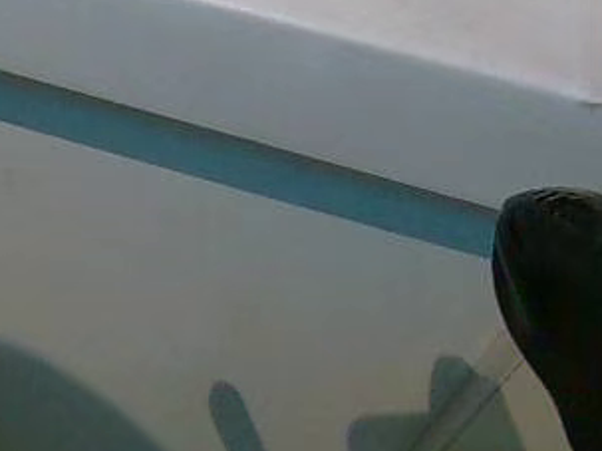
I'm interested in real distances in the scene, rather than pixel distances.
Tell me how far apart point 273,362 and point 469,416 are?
0.200ft

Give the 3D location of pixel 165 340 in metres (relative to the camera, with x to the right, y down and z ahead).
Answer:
(-0.046, 0.039, 0.274)

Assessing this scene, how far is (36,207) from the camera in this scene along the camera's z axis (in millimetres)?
231

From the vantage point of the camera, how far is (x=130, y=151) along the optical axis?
0.660 ft

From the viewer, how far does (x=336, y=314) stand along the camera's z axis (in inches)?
9.23

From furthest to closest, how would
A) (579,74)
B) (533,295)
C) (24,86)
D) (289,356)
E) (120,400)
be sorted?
1. (120,400)
2. (289,356)
3. (24,86)
4. (579,74)
5. (533,295)

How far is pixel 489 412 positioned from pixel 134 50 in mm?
154

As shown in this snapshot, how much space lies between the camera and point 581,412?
9.6cm

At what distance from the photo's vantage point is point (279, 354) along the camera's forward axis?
0.26 meters

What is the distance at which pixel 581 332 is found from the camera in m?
0.09

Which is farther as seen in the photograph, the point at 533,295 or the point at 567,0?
the point at 567,0

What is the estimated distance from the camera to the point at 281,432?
11.97 inches

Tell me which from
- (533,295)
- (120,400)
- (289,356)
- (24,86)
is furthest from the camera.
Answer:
(120,400)

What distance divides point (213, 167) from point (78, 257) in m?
0.07

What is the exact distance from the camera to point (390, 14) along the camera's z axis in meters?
0.16

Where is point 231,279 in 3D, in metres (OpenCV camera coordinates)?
(-0.021, 0.015, 0.234)

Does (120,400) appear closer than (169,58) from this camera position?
No

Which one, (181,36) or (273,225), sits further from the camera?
(273,225)

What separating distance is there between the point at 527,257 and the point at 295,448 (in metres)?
0.23

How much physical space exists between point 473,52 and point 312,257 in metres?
0.08

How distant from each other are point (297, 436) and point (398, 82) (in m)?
0.18

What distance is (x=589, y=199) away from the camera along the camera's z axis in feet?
0.32

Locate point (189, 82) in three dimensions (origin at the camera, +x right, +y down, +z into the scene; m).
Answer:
(-0.024, -0.031, 0.169)
